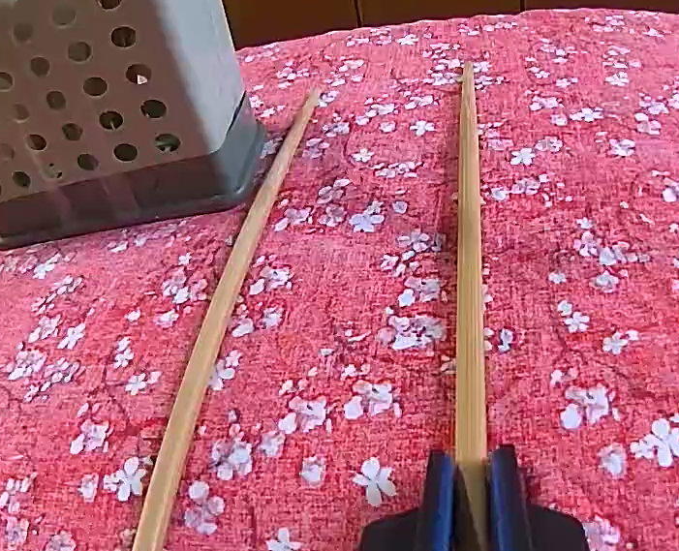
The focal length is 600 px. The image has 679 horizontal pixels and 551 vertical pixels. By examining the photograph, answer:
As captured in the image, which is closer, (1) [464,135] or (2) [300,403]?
(2) [300,403]

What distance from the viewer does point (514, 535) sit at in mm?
79

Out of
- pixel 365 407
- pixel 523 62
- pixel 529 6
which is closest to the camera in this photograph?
pixel 365 407

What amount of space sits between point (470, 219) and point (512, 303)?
0.117ft

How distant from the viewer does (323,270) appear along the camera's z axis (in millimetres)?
181

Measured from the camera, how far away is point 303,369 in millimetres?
156

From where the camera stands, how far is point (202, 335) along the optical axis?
0.171 meters

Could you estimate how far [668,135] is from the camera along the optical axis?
0.649 feet

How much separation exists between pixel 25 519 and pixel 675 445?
170 millimetres

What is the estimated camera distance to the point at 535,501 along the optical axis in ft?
0.379

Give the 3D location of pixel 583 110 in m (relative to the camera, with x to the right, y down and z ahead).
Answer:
(0.095, -0.068, 0.219)

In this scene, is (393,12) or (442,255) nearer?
(442,255)

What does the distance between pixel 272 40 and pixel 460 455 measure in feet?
4.593

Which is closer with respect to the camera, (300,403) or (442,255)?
(300,403)

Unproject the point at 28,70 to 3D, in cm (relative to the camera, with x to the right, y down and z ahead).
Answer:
(-11.2, -7.1, 18.1)

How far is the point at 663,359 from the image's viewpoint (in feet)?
0.430

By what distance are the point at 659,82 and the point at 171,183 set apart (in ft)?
0.679

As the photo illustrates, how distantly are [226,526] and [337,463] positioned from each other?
0.031m

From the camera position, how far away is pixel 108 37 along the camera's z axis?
17.2 cm

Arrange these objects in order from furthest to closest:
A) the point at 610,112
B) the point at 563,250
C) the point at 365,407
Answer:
the point at 610,112
the point at 563,250
the point at 365,407

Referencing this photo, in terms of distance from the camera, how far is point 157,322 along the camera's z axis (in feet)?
0.595

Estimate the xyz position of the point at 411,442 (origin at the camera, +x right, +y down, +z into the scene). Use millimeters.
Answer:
(16, 38, 134)
